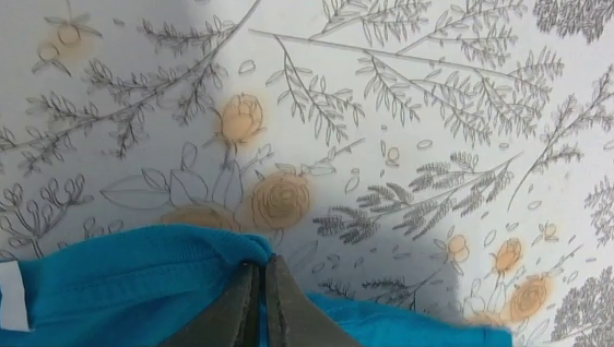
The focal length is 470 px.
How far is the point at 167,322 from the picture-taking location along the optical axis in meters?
0.171

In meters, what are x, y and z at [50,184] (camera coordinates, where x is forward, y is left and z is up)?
(0.164, 0.094, -0.004)

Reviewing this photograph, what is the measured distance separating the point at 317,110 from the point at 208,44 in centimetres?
5.2

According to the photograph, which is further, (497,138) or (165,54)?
(497,138)

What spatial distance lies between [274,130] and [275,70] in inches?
0.93

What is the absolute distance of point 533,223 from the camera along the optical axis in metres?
0.270

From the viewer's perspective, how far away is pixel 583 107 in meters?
0.259

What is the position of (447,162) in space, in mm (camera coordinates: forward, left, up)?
(234, -67, 5)

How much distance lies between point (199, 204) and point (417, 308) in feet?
0.444

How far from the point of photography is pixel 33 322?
0.547 ft

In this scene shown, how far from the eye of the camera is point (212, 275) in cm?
17.0

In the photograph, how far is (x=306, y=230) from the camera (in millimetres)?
213

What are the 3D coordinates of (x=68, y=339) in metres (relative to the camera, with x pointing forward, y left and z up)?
(0.169, 0.092, -0.064)

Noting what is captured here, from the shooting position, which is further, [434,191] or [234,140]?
[434,191]

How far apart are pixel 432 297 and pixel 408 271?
0.025 m

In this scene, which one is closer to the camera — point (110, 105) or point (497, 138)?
point (110, 105)

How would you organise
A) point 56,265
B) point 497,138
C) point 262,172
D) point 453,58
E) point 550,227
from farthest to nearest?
1. point 550,227
2. point 497,138
3. point 453,58
4. point 262,172
5. point 56,265

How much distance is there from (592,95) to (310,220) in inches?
6.47

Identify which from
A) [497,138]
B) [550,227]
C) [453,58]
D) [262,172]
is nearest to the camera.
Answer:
[262,172]

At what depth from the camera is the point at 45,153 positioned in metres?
0.161

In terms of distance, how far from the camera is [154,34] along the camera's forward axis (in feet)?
0.544

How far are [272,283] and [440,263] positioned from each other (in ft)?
0.523

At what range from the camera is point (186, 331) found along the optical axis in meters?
0.084
